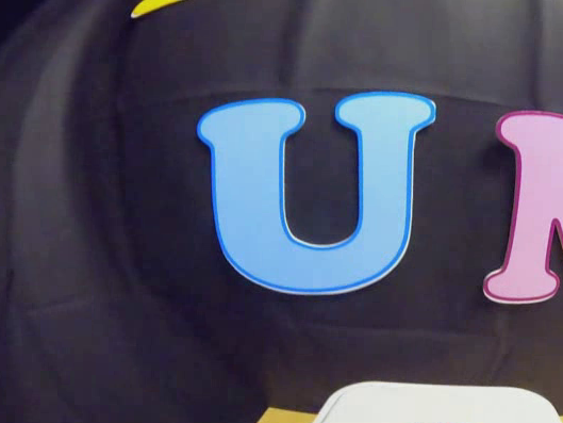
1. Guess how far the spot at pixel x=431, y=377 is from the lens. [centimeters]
45.7cm.
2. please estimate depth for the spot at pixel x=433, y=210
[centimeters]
40.8cm.
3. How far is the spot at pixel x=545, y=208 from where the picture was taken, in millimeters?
345mm.
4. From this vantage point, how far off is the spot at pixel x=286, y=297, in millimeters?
504mm.
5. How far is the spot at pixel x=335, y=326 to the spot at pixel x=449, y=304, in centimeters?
18.0cm.
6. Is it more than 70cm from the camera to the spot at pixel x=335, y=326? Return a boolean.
False
